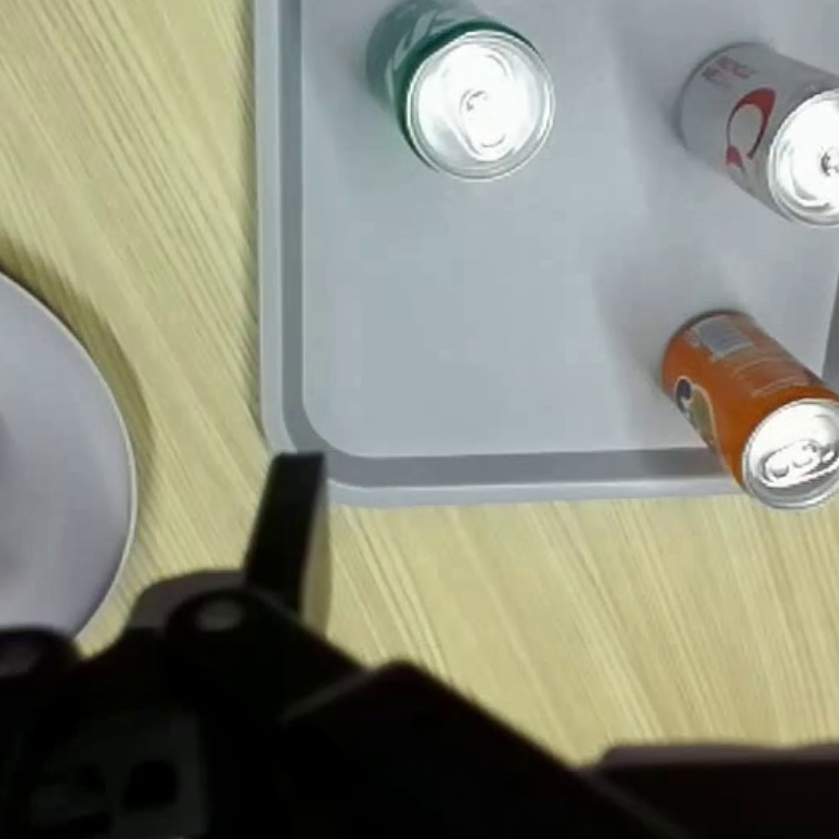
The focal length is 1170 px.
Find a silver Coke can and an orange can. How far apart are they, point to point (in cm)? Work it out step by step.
Silver Coke can: pixel (732, 112), depth ≈ 47.4 cm
Orange can: pixel (748, 398), depth ≈ 50.1 cm
Gap in the image plane ≈ 11.8 cm
Depth gap = 50.1 - 47.4 = 2.7 cm
Total distance = √(gap in the image plane² + depth gap²) = √(11.8² + 2.7²) = 12.1 cm
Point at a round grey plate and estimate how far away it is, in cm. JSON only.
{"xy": [37, 440], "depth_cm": 55.2}
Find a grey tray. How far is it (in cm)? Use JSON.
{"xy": [508, 328], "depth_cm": 56.5}
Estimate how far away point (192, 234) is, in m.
0.528
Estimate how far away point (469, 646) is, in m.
0.638
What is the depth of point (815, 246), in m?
0.571
